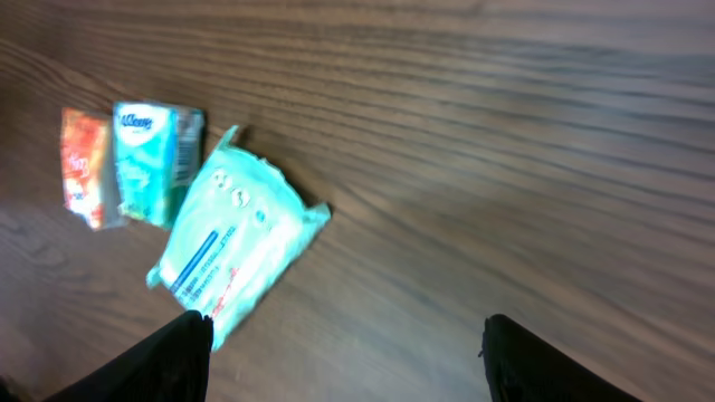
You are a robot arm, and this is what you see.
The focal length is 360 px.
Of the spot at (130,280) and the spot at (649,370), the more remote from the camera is the spot at (130,280).
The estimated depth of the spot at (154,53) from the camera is 243 mm.
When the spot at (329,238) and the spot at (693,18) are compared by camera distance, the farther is the spot at (329,238).
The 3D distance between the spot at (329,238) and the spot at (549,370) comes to 153 mm.
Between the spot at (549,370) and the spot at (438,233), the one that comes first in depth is the spot at (549,370).
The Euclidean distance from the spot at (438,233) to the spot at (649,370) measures 107 mm.
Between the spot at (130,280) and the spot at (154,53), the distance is 175 mm.
